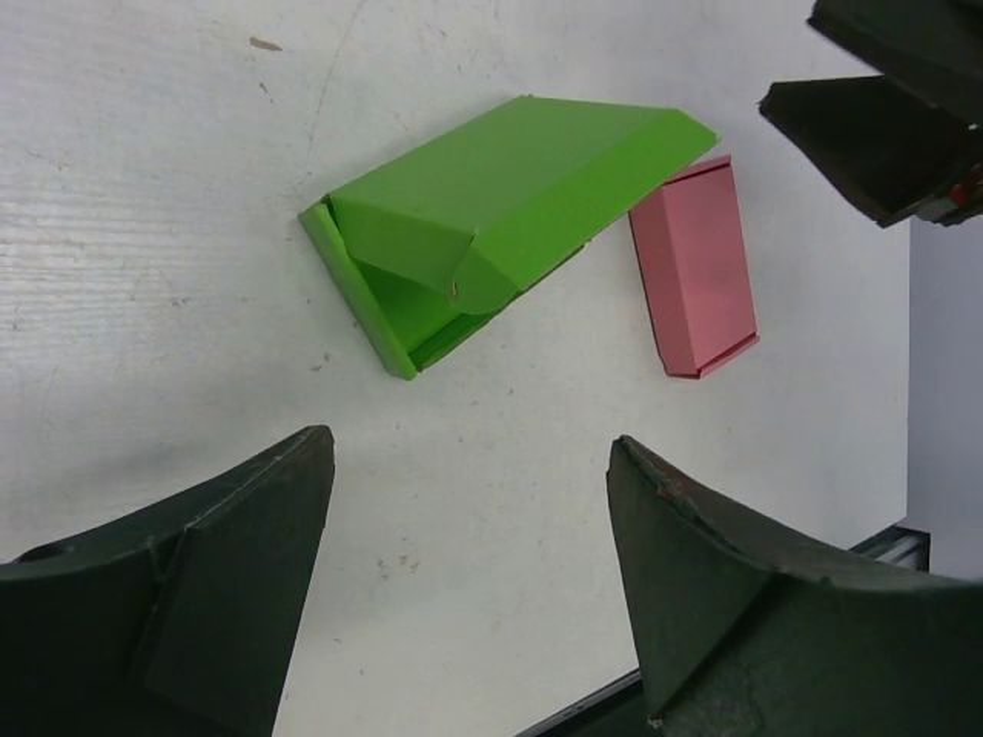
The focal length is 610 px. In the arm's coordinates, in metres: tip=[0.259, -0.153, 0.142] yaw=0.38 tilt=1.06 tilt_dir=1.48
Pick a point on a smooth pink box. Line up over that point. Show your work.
Smooth pink box: pixel (687, 223)
Spot straight below the gripper: (287, 416)
Error right in the image ≈ 0.236 m
Error up in the image ≈ 0.113 m
Image right, in the arm's axes = (cos(yaw), sin(yaw)) = (cos(0.38), sin(0.38)) = (0.929, 0.371)
Image up, in the arm's axes = (-sin(yaw), cos(yaw)) = (-0.371, 0.929)
Move = error right × image right + error up × image up = 0.236 × (0.929, 0.371) + 0.113 × (-0.371, 0.929) = (0.177, 0.193) m
Target = tip + move = (0.259, -0.153) + (0.177, 0.193) = (0.436, 0.040) m
Distance to move = √(0.177² + 0.193²) = 0.262 m
Lined up already (within 0.02 m)? 0.262 ≥ 0.02, so no
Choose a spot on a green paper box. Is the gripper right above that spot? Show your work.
Green paper box: pixel (435, 238)
Spot straight below the gripper: (287, 416)
Error right in the image ≈ 0.018 m
Error up in the image ≈ 0.061 m
Image right, in the arm's axes = (cos(yaw), sin(yaw)) = (cos(0.38), sin(0.38)) = (0.929, 0.371)
Image up, in the arm's axes = (-sin(yaw), cos(yaw)) = (-0.371, 0.929)
Move = error right × image right + error up × image up = 0.018 × (0.929, 0.371) + 0.061 × (-0.371, 0.929) = (-0.006, 0.063) m
Target = tip + move = (0.259, -0.153) + (-0.006, 0.063) = (0.253, -0.090) m
Distance to move = √((-0.006)² + 0.063²) = 0.063 m
Lined up (within 0.02 m)? 0.063 ≥ 0.02, so no
